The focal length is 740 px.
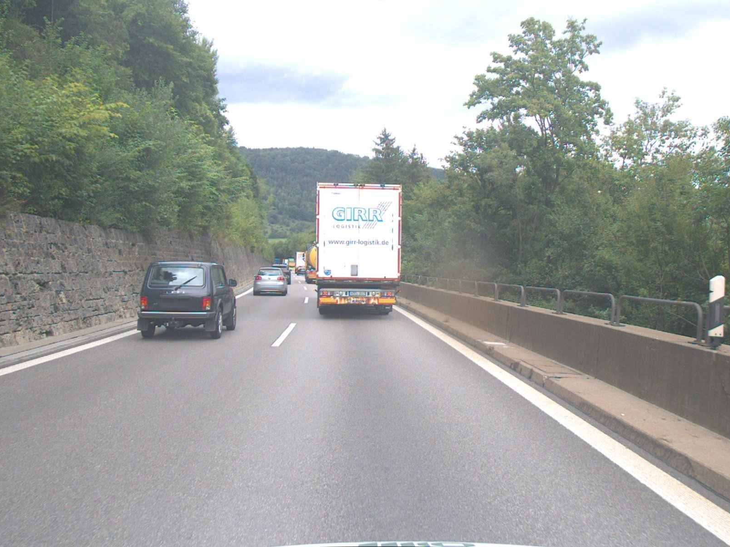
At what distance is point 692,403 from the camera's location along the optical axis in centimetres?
728

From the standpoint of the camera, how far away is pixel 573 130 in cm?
2896

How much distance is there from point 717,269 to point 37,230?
57.4 ft

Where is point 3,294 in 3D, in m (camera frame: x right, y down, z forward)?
(-6.49, 0.36, 13.34)

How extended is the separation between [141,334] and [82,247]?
4165 millimetres

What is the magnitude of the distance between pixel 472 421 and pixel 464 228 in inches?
1618

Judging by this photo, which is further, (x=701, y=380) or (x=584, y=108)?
(x=584, y=108)

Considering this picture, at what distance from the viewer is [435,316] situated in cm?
2261

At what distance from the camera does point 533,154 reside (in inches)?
1209

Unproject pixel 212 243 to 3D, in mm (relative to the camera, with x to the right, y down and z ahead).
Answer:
(-8415, -1587, 40822)

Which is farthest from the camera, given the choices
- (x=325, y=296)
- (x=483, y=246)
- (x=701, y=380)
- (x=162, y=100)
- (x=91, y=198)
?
(x=483, y=246)

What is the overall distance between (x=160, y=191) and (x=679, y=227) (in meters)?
15.7

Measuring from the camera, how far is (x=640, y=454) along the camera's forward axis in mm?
6329

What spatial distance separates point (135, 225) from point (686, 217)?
1623 centimetres

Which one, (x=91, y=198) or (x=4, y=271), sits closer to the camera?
(x=4, y=271)

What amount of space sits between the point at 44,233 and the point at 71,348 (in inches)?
125

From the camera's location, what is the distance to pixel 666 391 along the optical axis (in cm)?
779

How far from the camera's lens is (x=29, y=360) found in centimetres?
1228

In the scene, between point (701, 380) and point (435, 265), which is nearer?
point (701, 380)

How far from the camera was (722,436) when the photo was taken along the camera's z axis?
649cm

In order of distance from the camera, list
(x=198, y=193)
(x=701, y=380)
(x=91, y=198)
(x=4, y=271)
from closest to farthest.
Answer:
(x=701, y=380) → (x=4, y=271) → (x=91, y=198) → (x=198, y=193)

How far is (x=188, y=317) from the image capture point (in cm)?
1432

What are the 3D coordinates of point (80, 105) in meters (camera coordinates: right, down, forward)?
(-7.00, -3.95, 18.26)
